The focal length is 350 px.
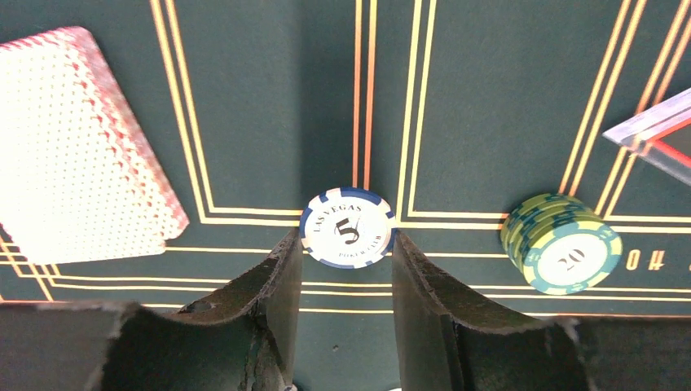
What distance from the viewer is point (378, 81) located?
0.438ft

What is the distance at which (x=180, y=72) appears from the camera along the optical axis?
0.133 metres

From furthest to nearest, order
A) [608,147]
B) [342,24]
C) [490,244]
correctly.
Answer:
[490,244] → [608,147] → [342,24]

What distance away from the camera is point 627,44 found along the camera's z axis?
0.411ft

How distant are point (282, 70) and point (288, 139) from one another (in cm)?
2.7

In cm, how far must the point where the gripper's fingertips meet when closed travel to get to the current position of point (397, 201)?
2.9

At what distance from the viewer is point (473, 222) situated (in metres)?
0.163

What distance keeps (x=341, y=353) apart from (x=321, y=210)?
0.112 meters

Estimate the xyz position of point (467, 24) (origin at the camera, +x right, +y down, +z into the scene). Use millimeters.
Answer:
(41, -62, 123)

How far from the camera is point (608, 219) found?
0.162m

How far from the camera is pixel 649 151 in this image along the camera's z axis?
0.445ft

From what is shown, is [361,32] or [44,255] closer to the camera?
[361,32]

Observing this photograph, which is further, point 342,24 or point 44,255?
point 44,255

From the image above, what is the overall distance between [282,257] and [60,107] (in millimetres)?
100

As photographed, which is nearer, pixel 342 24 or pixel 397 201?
pixel 342 24

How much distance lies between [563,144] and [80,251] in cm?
21.6

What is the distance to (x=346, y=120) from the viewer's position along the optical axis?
0.141 metres

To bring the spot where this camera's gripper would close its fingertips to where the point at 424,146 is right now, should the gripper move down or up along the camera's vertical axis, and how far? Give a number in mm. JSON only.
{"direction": "up", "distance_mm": 39}

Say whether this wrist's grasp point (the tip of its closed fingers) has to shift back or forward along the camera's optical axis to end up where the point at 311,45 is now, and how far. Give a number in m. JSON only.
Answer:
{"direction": "back", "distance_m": 0.022}

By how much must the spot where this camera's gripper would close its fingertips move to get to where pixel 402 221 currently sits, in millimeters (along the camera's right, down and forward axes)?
(25, -7, 14)

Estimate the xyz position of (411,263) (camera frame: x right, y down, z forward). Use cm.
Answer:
(1.8, 2.0, 10.7)

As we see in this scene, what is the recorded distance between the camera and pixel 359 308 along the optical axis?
19.2cm

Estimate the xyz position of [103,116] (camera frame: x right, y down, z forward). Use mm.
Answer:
(-93, -31, 130)

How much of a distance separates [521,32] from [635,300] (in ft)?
0.521

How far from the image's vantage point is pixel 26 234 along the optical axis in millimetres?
154

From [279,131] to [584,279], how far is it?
0.146 m

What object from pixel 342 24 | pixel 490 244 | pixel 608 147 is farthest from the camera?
pixel 490 244
